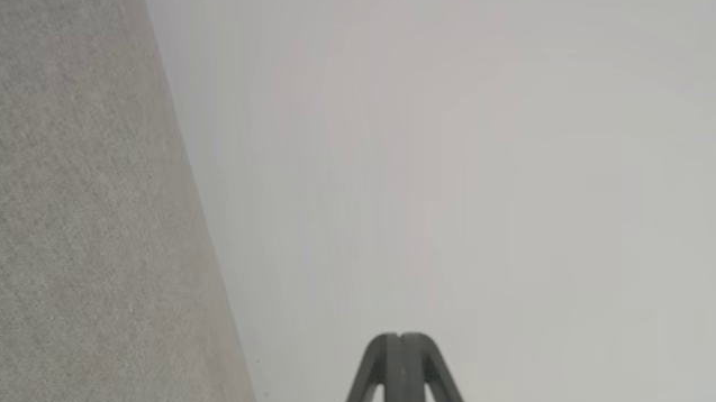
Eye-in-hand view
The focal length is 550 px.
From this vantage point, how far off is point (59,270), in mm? 231 mm
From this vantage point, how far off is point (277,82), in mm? 521 mm
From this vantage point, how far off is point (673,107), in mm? 498 mm
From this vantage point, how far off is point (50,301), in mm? 223 mm
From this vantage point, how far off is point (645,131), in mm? 513 mm
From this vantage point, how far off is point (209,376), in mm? 390 mm
